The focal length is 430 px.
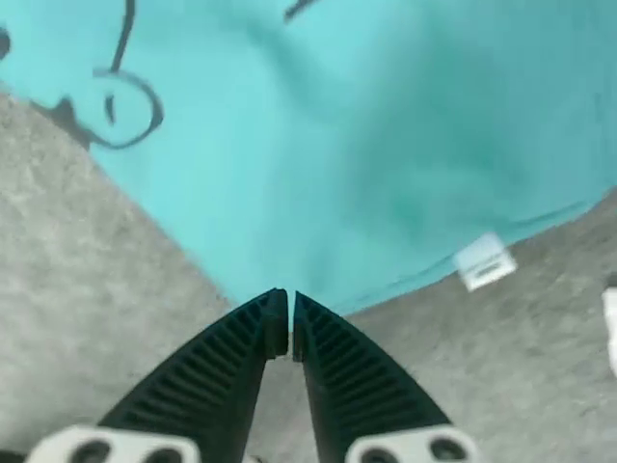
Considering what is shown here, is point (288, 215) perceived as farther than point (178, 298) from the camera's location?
No

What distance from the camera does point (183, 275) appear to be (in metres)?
0.195

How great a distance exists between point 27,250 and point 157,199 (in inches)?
2.82

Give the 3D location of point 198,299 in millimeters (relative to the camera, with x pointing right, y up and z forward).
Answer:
(-55, -31, 202)

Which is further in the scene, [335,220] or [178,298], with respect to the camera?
[178,298]

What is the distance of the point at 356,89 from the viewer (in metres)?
0.147

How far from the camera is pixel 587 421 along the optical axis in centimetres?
22.5

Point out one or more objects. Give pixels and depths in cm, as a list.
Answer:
- teal shirt (337, 145): 15.7 cm

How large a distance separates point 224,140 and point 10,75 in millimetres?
79

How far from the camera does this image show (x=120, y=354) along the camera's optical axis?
22.5 cm

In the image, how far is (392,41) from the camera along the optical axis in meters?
0.138

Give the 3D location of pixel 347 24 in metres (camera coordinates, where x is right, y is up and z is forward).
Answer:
(0.009, 0.065, 0.137)

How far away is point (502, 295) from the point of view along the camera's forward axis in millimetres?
187

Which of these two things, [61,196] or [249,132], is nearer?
[249,132]

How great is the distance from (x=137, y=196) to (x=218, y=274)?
0.154ft

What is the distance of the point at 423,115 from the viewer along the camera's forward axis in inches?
5.89

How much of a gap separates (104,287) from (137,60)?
0.351ft

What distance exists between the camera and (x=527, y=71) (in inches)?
5.50
